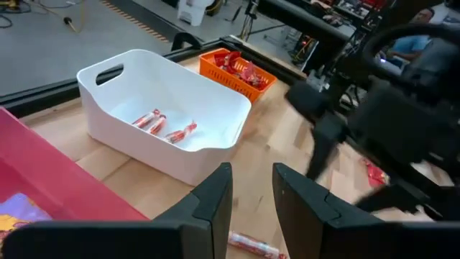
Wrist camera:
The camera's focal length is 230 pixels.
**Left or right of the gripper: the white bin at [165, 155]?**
Left

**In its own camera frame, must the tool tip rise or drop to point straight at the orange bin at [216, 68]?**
Up

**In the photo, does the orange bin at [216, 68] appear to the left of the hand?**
Yep

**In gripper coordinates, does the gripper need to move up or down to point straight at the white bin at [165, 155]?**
Down

